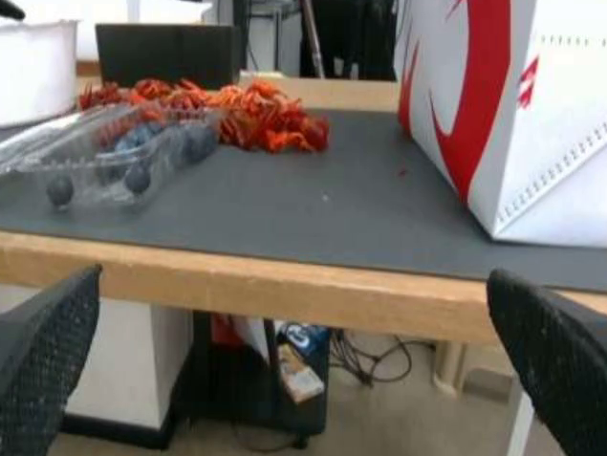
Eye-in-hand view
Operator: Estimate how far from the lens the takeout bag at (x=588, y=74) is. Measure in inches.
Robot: 11.6 in.
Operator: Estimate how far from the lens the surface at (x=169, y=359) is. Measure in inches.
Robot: 49.0 in.
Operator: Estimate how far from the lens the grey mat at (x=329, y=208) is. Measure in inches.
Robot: 14.3 in.
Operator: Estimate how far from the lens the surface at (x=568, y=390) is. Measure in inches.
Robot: 3.7 in.
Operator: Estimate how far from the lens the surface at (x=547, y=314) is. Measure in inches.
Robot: 3.9 in.
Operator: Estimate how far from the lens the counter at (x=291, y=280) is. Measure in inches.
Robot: 11.0 in.
